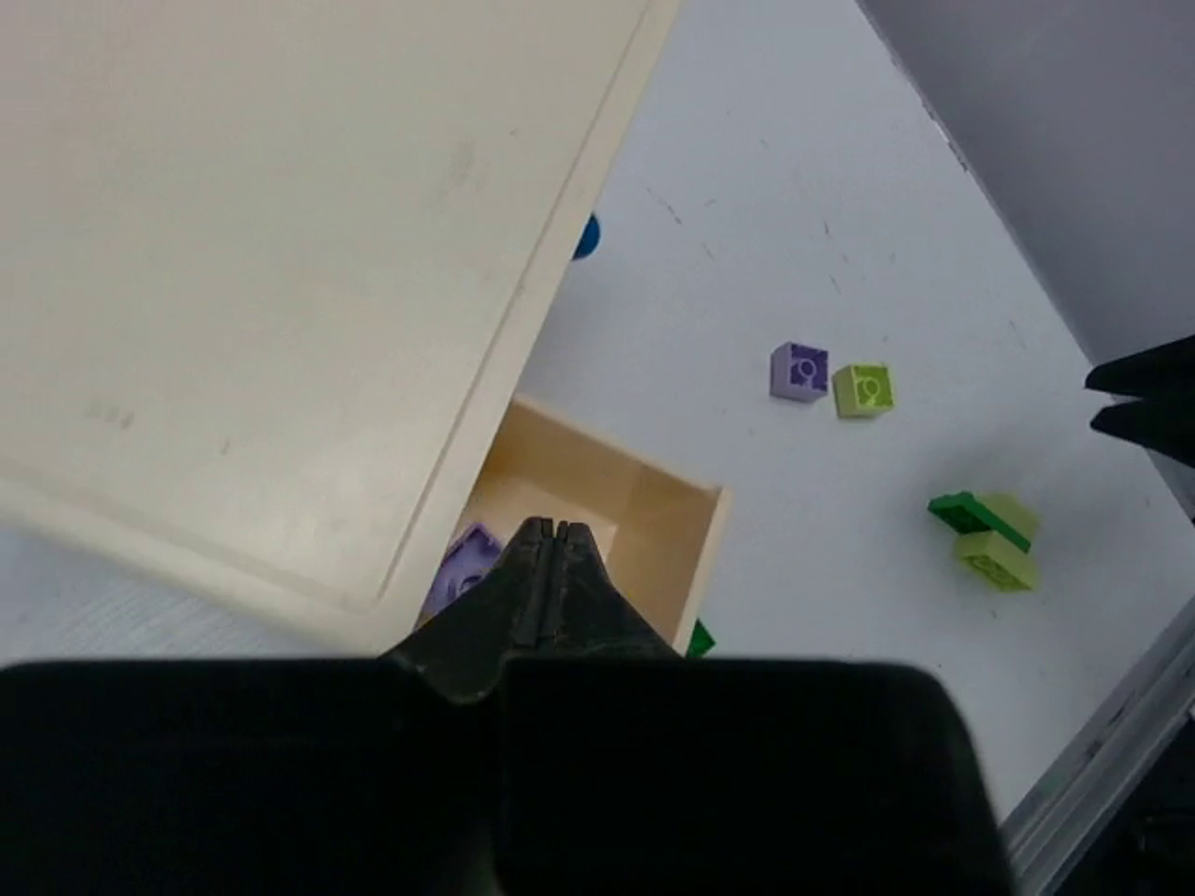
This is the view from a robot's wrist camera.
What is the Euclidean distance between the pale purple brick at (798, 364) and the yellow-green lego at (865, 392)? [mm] 56mm.
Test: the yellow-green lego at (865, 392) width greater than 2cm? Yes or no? Yes.
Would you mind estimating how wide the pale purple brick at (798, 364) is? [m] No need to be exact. 0.04m.
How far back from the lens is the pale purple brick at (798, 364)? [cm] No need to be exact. 49cm.
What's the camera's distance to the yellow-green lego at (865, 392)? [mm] 503mm.
